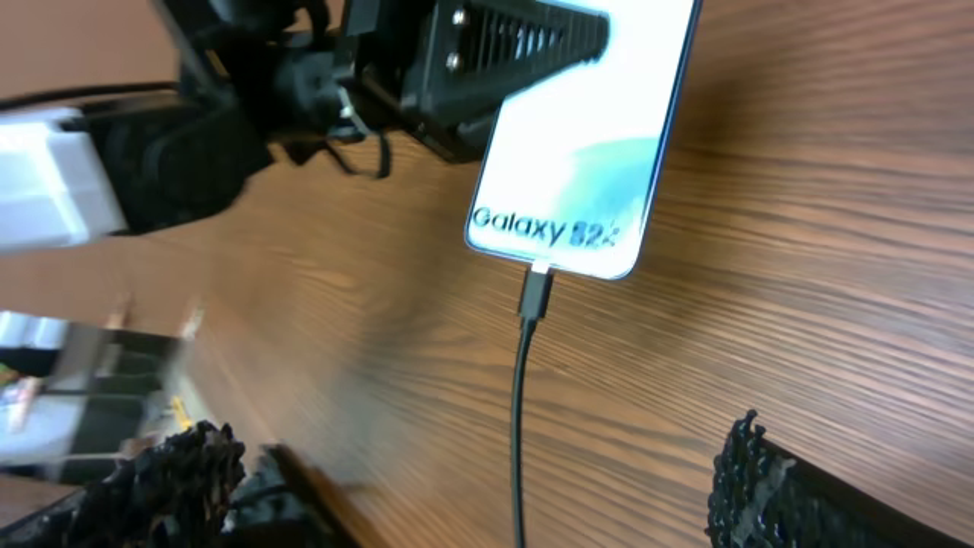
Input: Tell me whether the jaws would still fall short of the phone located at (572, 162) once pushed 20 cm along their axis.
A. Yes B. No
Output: B. No
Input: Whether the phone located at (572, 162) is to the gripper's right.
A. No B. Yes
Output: B. Yes
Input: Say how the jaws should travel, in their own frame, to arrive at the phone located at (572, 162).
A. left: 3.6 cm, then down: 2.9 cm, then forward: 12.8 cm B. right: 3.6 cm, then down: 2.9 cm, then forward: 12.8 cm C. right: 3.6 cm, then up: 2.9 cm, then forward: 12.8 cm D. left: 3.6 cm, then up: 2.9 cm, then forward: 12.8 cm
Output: C. right: 3.6 cm, then up: 2.9 cm, then forward: 12.8 cm
